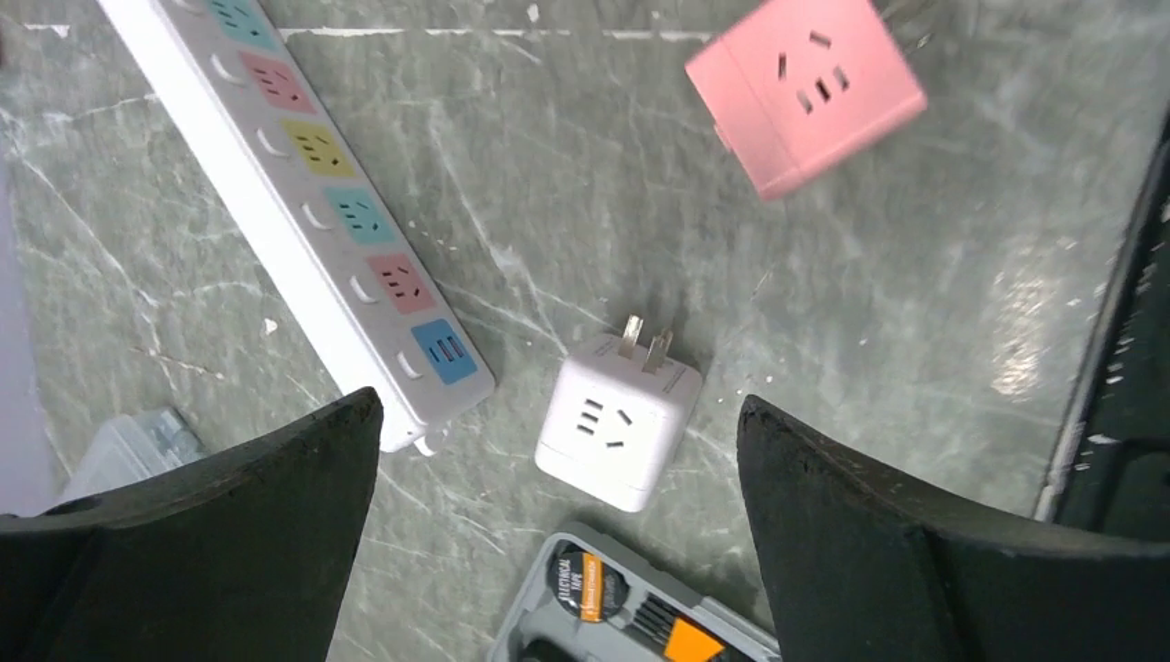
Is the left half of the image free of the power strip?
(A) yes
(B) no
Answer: B
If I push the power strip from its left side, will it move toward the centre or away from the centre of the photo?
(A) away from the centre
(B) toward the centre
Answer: B
